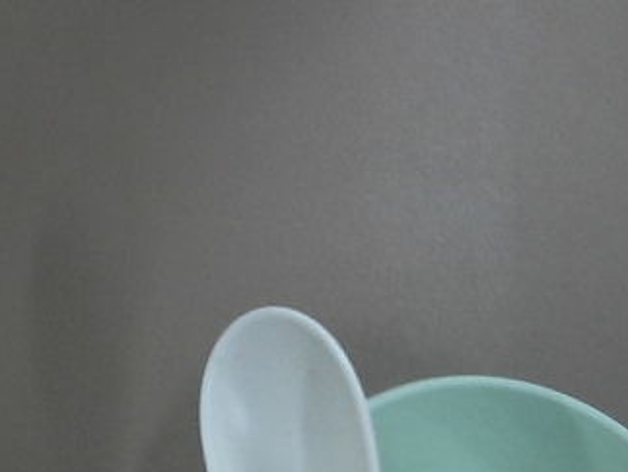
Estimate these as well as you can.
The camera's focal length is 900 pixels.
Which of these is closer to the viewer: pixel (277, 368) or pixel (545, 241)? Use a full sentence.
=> Pixel (277, 368) and pixel (545, 241) differ in depth, and the closer of them is pixel (277, 368).
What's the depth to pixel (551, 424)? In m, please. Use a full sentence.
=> The camera is separated from pixel (551, 424) by 0.249 m.
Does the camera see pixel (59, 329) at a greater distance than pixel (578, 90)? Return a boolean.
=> False
